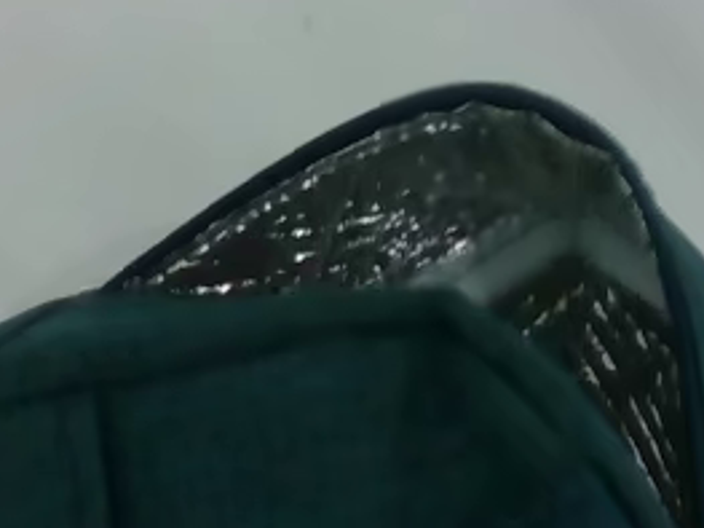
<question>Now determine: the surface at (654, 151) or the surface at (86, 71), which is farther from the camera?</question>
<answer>the surface at (654, 151)</answer>
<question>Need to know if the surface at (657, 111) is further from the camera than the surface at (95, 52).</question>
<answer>yes</answer>
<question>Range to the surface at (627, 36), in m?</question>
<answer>0.707 meters</answer>
